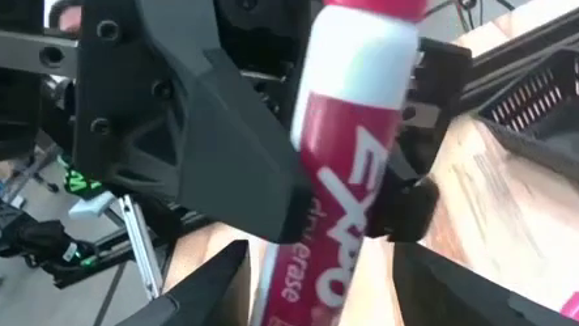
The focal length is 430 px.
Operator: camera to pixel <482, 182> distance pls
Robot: 0.420 m
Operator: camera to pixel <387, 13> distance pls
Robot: 0.064 m
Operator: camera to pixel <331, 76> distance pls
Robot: 0.066 m
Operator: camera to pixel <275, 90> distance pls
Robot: 0.139 m
